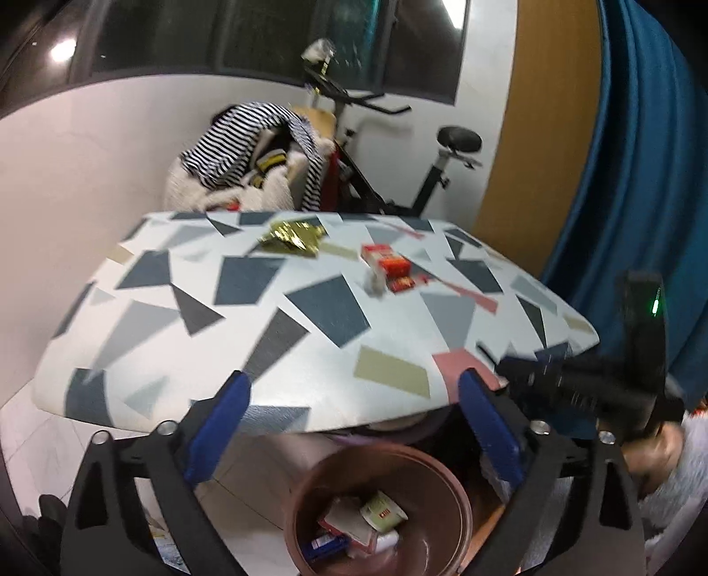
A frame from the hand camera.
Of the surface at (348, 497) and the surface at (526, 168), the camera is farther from the surface at (526, 168).
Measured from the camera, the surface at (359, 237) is 60.7cm away.
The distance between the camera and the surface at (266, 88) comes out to 111.5cm.
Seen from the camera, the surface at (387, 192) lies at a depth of 150.3cm.
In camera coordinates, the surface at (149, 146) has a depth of 75.6cm.
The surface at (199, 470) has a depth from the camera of 6.3cm.
